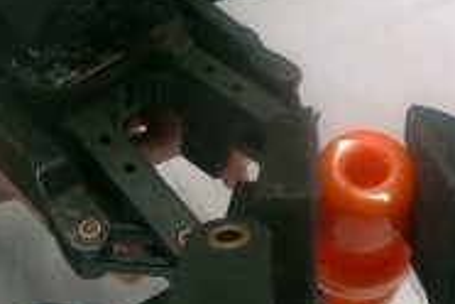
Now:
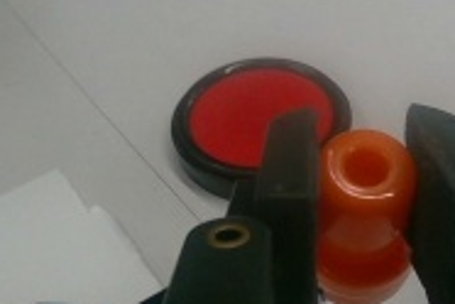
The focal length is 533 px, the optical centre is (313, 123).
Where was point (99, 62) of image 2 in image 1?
hidden
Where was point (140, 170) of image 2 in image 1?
out of view
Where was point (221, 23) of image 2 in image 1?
out of view
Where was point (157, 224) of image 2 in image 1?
out of view
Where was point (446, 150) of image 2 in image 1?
on the gripper
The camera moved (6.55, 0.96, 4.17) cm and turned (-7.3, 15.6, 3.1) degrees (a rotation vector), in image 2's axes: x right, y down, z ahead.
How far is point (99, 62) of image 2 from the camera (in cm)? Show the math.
Same point in image 1: hidden, so can't triangulate
Depth by eye ≈ 25.0 cm
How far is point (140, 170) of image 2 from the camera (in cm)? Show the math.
Same point in image 1: out of view, so can't triangulate
Depth by eye ≈ 20.2 cm
